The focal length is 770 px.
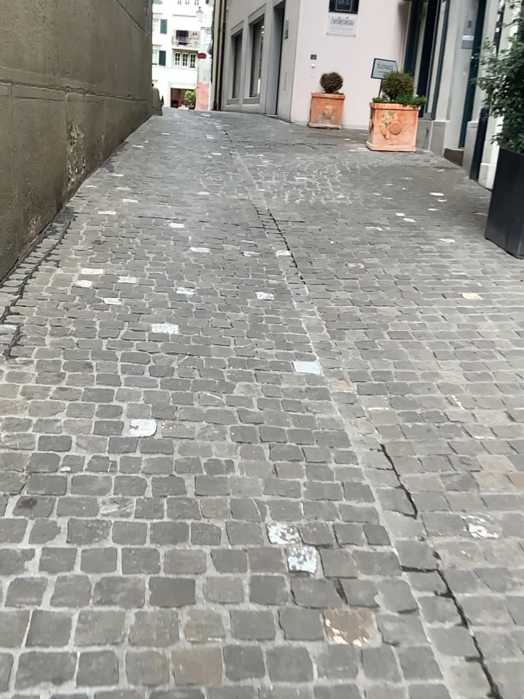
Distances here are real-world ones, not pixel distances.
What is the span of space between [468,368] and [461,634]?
4.93 feet

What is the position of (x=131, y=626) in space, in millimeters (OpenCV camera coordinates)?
(-285, 603, 1701)

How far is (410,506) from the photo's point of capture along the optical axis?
225 cm

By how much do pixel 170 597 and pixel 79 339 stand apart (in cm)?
150

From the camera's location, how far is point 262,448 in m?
2.47

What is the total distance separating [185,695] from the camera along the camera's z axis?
154 centimetres

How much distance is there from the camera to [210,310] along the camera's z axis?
3.55m

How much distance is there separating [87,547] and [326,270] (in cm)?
271

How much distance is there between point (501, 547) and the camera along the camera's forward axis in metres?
2.10

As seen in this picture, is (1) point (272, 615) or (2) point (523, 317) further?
(2) point (523, 317)

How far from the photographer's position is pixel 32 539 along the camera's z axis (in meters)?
1.92

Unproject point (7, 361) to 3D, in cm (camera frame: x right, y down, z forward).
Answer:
(-92, 4, 281)

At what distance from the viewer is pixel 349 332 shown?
11.4 ft

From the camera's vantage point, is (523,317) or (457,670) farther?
(523,317)

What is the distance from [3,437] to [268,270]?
2.19 m

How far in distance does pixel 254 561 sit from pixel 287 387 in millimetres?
1034

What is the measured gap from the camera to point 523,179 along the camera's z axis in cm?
474

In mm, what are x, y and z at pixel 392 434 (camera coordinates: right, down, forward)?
(445, 288, 2636)

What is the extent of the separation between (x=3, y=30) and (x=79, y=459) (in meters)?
2.18

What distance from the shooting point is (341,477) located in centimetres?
236
